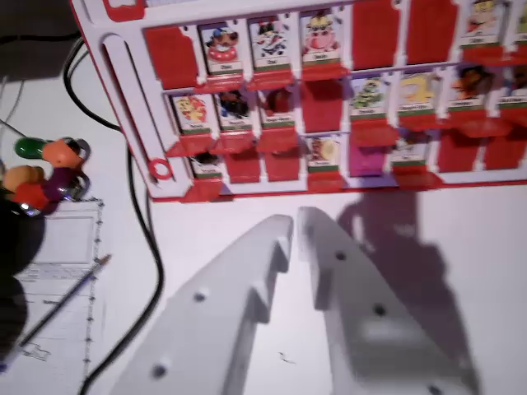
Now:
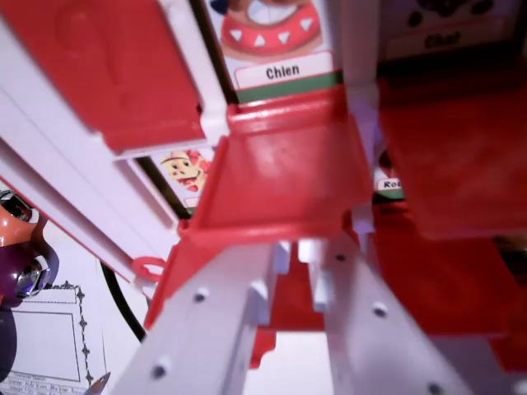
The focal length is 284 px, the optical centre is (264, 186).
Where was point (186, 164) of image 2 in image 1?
[187, 103]
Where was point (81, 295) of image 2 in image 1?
[102, 205]
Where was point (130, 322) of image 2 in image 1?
[136, 208]
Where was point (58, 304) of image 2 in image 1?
[83, 211]
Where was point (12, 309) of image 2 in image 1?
[47, 217]
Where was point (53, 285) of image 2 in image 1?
[83, 199]
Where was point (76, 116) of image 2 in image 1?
[153, 72]
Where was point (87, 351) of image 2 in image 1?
[99, 240]
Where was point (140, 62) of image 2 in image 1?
[181, 55]
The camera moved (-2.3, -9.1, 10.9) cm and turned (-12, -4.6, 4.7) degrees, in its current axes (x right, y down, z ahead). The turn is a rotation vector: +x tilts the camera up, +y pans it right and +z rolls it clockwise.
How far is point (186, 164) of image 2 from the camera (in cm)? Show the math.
Same point in image 1: (187, 103)
Lens distortion: small
Corrected for the turn = (187, 103) rotated by (12, 4.6, -4.7) degrees = (196, 42)
Parallax in y = 42 - 164 = -122 px
Pixels from centre = 42 - 186 = -144 px
Depth = (focal length * move down - pixels from centre * move ahead) / parallax = (284 * (-9.1) - (-144) * 10.9) / (-122) = (-2584.4 - (-1569.6)) / (-122) = -1014.8 / (-122) = 8.3 cm
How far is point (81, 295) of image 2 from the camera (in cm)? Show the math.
Same point in image 1: (102, 205)
Lens distortion: small
Corrected for the turn = (102, 205) rotated by (12, 4.6, -4.7) degrees = (130, 158)
Parallax in y = 158 - 295 = -137 px
Pixels from centre = 158 - 186 = -28 px
Depth = (focal length * move down - pixels from centre * move ahead) / parallax = (284 * (-9.1) - (-28) * 10.9) / (-137) = (-2584.4 - (-305.2)) / (-137) = -2279.2 / (-137) = 16.6 cm
